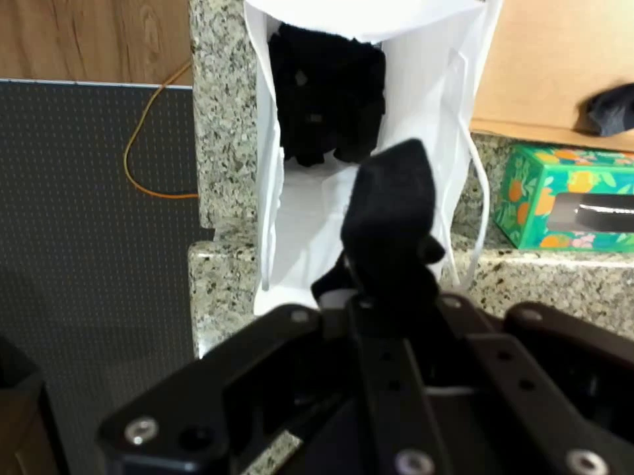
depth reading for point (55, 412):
78.1 inches
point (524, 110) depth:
25.9 inches
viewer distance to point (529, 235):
25.6 inches
